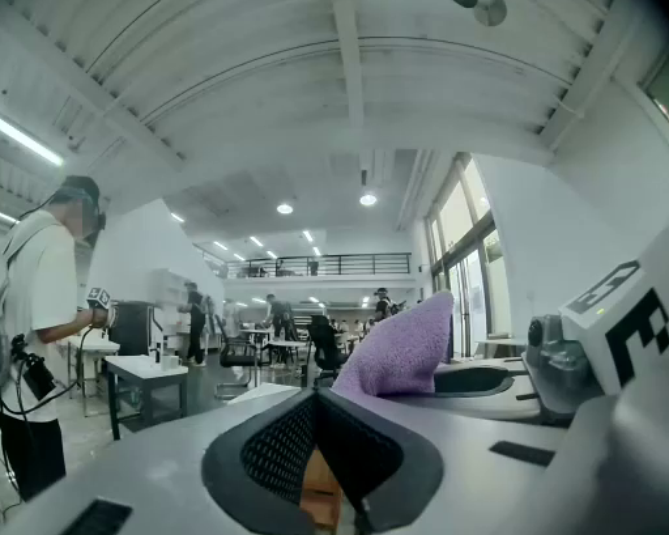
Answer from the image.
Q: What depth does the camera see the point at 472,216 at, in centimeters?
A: 348.1 centimeters
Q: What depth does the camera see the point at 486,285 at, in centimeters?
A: 309.2 centimeters
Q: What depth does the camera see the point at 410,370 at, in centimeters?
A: 11.0 centimeters
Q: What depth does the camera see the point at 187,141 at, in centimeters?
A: 152.6 centimeters
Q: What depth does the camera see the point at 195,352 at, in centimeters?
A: 318.0 centimeters
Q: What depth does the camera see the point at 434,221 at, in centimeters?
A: 553.5 centimeters
